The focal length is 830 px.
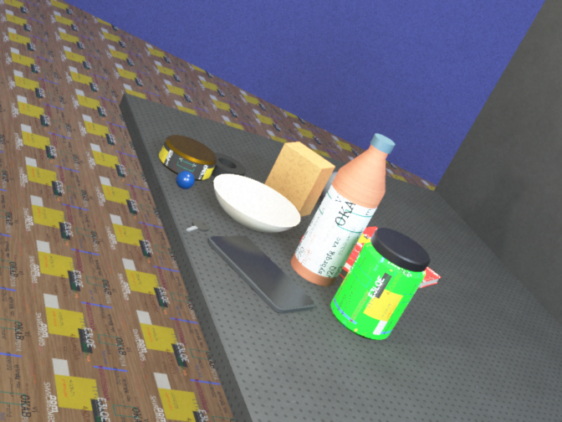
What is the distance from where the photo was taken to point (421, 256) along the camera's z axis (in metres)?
1.037

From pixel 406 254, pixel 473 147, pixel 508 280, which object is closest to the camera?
pixel 406 254

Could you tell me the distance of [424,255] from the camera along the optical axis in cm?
104.5

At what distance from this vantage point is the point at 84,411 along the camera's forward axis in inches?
71.87

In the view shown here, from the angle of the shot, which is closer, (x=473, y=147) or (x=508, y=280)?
(x=508, y=280)

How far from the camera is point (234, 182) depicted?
4.104 feet

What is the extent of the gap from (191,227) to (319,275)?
0.185 m

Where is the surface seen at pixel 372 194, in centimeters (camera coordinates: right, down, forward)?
(12.0, -2.1, 108.0)

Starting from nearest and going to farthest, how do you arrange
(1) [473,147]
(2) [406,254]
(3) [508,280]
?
(2) [406,254]
(3) [508,280]
(1) [473,147]

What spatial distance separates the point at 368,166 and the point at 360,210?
60 mm

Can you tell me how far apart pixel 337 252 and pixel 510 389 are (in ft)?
0.990

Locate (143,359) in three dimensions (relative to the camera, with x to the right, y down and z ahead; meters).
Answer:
(-0.344, 0.372, 2.078)

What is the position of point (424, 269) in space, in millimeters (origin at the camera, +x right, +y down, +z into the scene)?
(180, 73, 1031)

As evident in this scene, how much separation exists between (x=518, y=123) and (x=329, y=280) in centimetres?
68.7

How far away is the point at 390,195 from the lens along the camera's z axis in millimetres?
1620

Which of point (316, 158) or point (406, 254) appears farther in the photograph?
point (316, 158)

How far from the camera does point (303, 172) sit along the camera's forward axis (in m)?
1.286

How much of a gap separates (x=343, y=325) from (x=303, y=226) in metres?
0.266

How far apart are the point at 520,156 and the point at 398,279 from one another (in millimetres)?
690

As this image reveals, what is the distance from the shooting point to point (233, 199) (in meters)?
1.241

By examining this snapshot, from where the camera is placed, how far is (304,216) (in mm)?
1326

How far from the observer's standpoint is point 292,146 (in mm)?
1298

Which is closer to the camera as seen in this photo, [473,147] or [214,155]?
[214,155]
